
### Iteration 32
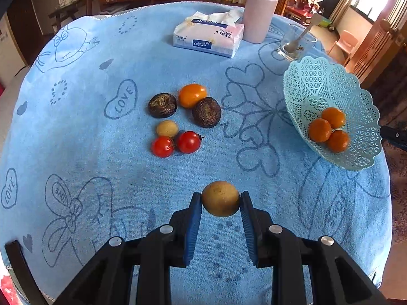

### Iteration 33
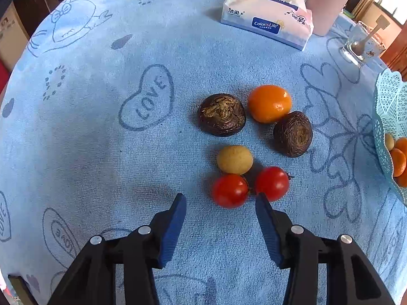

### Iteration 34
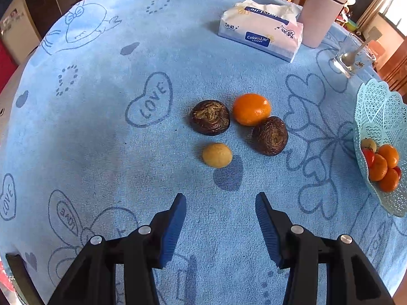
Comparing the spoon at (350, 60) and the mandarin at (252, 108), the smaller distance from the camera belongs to the mandarin.
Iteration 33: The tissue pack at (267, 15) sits 16.6 centimeters from the camera.
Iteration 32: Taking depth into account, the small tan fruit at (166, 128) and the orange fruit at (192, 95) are 5.7 centimeters apart.
